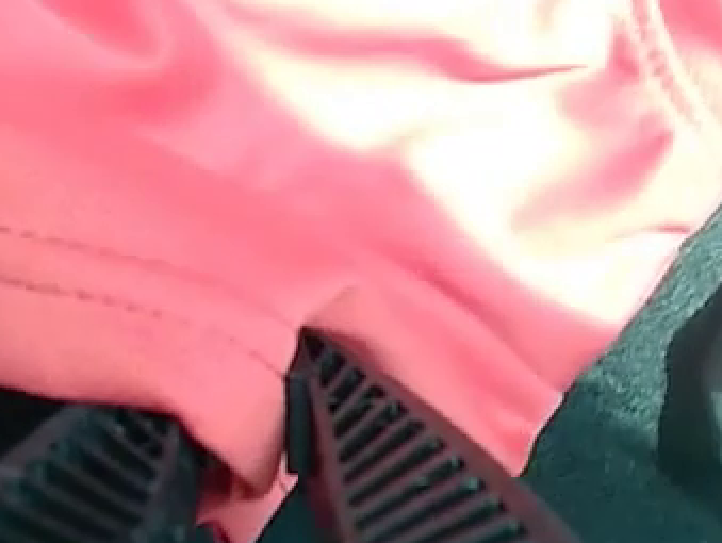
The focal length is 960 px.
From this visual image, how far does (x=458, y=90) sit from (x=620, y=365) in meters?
0.089

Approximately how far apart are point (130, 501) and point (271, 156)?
0.186 ft

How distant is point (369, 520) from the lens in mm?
96

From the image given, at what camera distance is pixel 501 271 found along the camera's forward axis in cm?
14.8

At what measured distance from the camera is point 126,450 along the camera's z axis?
4.21 inches

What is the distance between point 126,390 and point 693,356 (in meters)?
0.135

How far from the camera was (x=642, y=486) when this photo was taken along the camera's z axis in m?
0.220

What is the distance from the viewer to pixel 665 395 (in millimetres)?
215

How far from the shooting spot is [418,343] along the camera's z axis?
0.490 feet

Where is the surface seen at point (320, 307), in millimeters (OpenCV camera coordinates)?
(-6, 5, 139)

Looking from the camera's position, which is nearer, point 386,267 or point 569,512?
point 386,267

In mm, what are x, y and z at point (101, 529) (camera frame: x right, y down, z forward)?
(-25, 25, 94)

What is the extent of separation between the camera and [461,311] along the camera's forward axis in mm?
151

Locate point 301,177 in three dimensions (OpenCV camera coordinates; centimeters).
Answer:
(-0.9, -1.4, 14.0)

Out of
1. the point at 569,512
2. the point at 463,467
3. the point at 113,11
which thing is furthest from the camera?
the point at 569,512

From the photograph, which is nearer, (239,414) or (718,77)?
(239,414)

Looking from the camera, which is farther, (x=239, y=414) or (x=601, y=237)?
(x=601, y=237)

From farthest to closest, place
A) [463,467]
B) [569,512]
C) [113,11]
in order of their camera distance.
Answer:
[569,512] → [113,11] → [463,467]

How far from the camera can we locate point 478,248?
5.78 inches

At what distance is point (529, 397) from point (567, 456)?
6.1 cm

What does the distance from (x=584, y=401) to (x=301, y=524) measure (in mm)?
66

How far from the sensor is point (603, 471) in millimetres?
216
